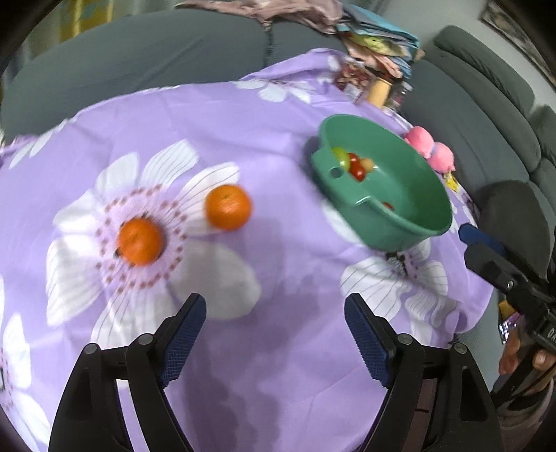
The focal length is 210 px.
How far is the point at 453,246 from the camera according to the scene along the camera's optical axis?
0.31 metres

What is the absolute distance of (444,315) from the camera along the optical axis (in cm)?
20.7

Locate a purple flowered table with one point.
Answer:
(278, 278)

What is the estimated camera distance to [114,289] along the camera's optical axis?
150 mm

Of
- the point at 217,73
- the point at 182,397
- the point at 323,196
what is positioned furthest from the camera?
the point at 217,73

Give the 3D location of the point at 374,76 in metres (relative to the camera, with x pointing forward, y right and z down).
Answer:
(0.448, 0.287, -0.474)

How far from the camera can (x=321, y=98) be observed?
1.367ft

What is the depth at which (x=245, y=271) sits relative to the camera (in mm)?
197

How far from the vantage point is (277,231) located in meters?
0.22

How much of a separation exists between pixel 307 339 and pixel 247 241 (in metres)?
0.11

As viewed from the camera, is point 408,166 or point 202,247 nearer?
point 202,247

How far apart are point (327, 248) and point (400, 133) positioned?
0.59 m

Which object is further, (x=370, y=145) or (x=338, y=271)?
(x=370, y=145)

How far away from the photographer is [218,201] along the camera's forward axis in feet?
0.61

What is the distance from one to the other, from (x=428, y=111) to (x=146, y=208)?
0.87m

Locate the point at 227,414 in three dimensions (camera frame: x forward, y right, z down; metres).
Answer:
(0.122, -0.039, 0.137)

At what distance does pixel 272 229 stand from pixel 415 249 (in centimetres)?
21.4

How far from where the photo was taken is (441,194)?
0.802ft
